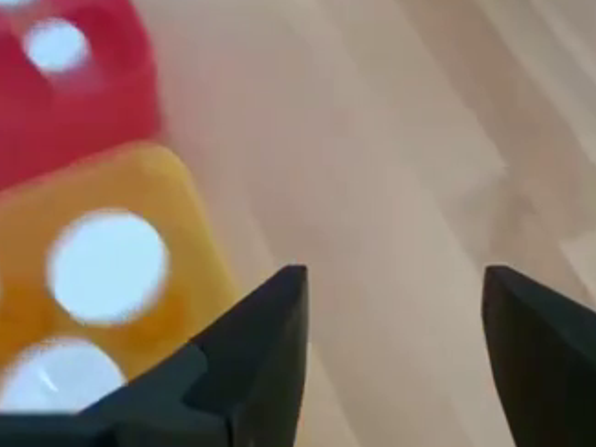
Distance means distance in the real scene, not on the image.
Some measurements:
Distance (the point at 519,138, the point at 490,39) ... 74 mm
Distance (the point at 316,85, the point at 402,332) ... 154 mm
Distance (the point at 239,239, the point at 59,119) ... 103 mm
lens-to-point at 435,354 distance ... 288 mm
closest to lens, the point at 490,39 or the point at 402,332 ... the point at 402,332
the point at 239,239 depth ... 311 mm
